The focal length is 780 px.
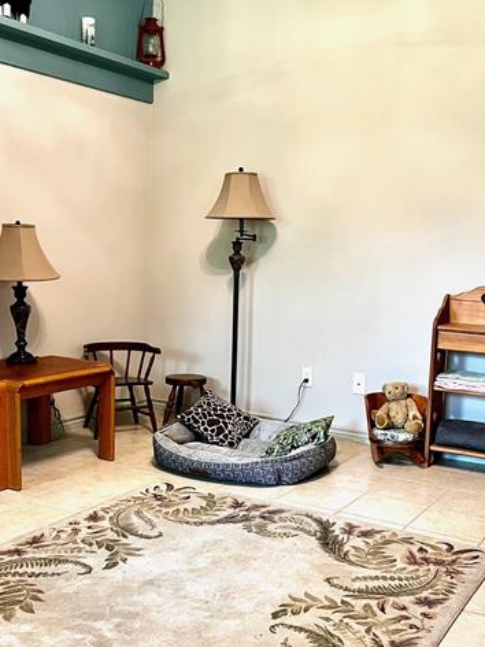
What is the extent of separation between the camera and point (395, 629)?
7.65 feet

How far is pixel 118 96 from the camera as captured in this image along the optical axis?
496 cm

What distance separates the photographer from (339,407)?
4.65 m

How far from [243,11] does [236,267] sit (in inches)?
62.2

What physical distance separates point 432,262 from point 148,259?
1.99 m

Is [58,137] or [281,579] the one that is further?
[58,137]

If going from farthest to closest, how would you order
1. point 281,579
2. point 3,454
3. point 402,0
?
1. point 402,0
2. point 3,454
3. point 281,579

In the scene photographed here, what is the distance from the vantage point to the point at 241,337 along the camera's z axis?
4979 mm

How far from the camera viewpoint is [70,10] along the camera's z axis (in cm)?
458

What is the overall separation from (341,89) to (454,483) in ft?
7.57

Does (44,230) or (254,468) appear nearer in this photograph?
(254,468)

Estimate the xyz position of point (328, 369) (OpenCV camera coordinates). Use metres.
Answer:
(0.52, 0.28, 4.67)

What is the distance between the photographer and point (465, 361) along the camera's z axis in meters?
4.19

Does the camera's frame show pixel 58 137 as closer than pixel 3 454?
No

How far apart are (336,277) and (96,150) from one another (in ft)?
5.47

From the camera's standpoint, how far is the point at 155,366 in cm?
536

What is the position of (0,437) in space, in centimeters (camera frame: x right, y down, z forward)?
(-109, 52, 357)

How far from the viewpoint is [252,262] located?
16.1ft

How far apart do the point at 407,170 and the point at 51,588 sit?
289 cm

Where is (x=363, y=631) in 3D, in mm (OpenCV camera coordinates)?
(368, 934, 2326)

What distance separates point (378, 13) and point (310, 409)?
2322mm

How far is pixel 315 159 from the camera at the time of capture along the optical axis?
4.62 metres

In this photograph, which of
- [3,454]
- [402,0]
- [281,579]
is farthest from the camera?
[402,0]
